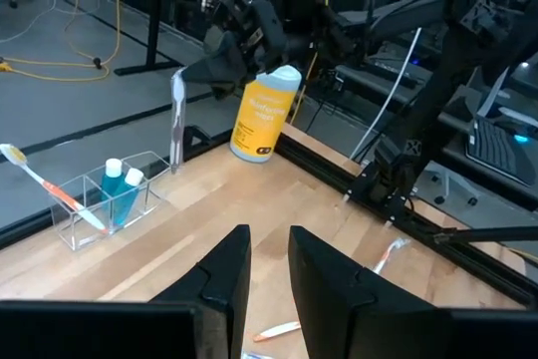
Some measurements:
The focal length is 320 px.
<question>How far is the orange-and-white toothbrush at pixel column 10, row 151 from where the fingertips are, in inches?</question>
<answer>16in</answer>
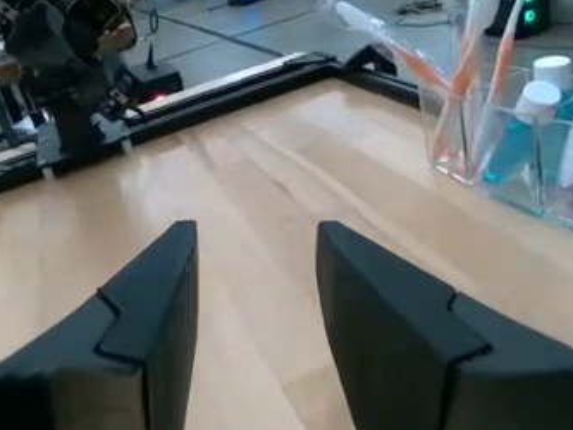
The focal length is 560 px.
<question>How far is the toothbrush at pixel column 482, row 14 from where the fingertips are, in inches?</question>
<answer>16in</answer>
